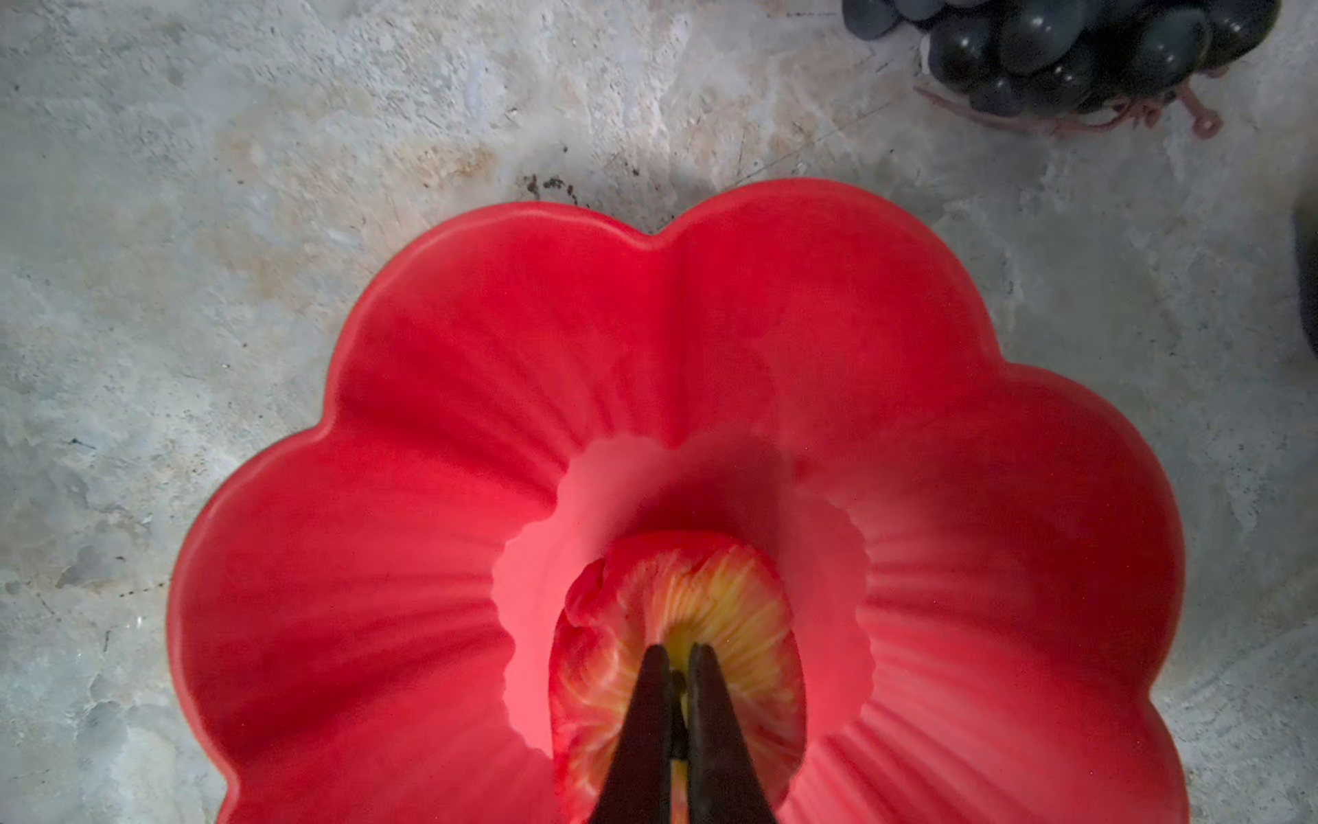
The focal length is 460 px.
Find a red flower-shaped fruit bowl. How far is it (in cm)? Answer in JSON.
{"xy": [748, 375], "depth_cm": 14.2}
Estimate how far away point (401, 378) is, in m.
0.12
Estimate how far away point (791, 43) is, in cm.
15.3
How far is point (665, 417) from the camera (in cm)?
15.4
